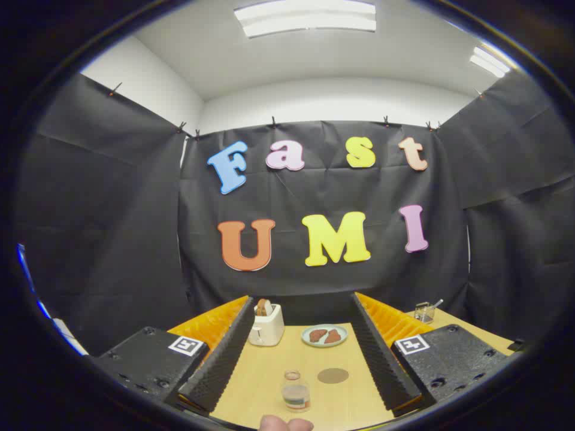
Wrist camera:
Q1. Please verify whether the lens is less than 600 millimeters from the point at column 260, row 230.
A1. no

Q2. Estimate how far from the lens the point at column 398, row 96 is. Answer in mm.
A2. approximately 1571 millimeters

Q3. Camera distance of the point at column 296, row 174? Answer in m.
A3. approximately 1.096 meters

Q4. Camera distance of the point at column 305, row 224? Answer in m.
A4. approximately 1.009 meters

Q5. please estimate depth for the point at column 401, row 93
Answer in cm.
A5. approximately 157.6 centimeters

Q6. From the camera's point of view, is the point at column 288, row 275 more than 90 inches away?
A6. no

